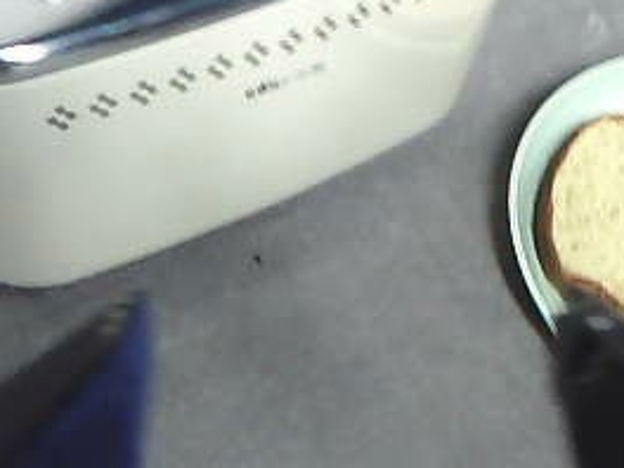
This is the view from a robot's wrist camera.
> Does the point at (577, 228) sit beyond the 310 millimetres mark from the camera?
yes
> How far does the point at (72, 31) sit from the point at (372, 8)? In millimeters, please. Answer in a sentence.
It comes to 108 millimetres.
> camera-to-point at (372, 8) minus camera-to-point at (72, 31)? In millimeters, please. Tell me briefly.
51 millimetres more distance.
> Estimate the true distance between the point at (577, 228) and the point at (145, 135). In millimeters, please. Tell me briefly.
Approximately 209 millimetres.
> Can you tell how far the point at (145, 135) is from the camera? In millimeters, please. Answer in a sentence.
The point at (145, 135) sits about 375 millimetres away.
